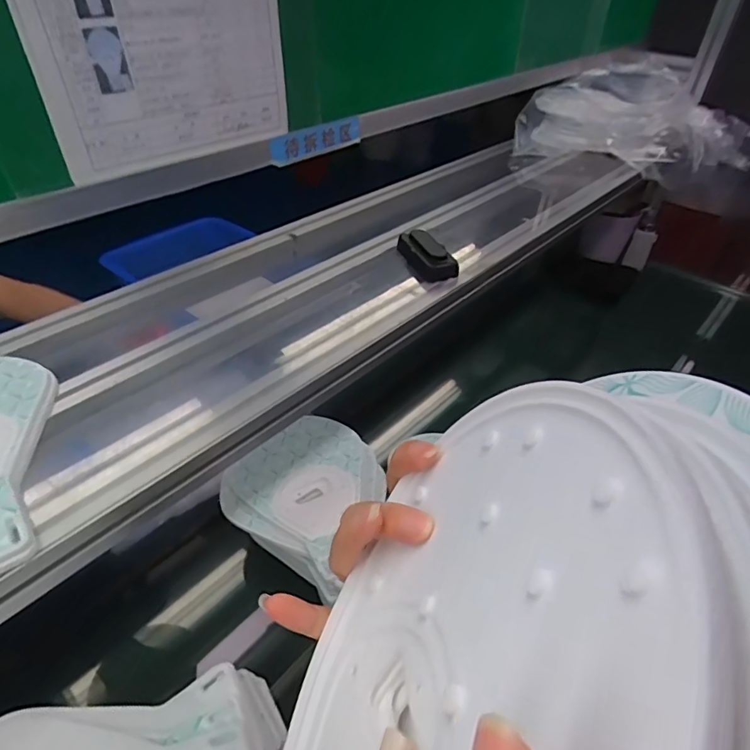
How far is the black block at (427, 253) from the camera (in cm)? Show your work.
Opposite edges: (409, 231), (446, 280)
Real size ≈ 8.4 cm
Apparent size = √((446 - 409)² + (280 - 231)²) = 61 px
Focal length ≈ 490 px
Depth = focal length × real size / apparent size = 490 × 8.4 / 61 = 67.5 cm
